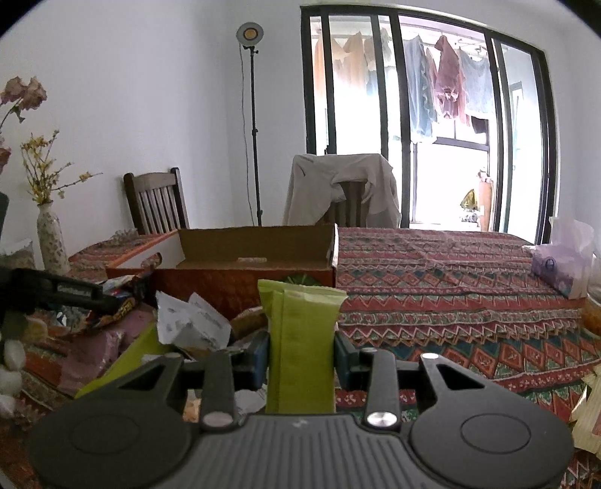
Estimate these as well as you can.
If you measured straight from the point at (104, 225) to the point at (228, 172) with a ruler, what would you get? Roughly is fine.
About 1.30 meters apart.
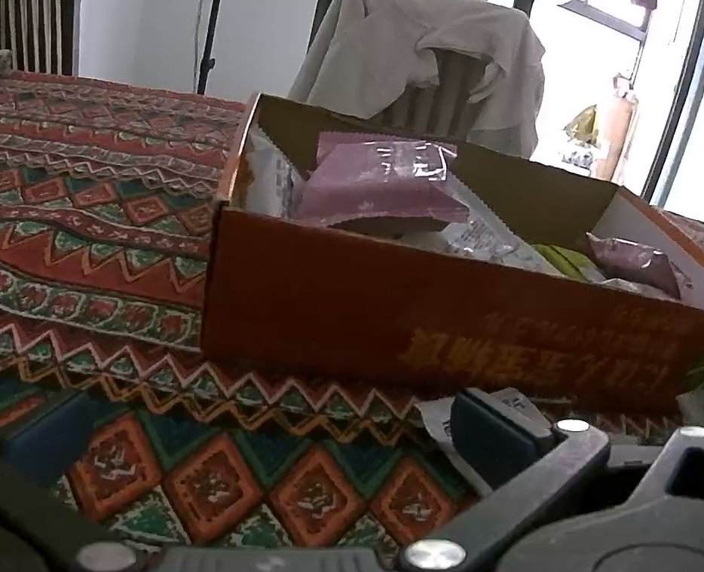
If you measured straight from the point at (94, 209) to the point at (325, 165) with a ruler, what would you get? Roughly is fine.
About 0.16 meters apart.
